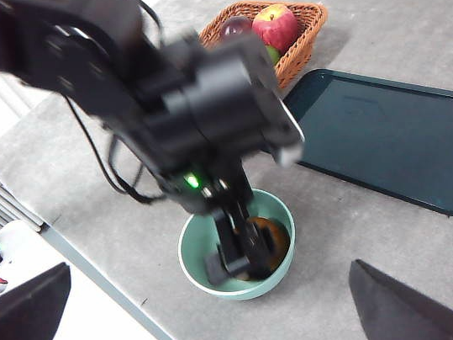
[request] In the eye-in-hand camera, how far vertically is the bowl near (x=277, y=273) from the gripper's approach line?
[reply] 12.9 centimeters down
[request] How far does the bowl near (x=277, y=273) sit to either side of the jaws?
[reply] 6.1 centimeters right
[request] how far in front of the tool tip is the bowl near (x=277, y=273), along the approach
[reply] around 18.5 centimeters
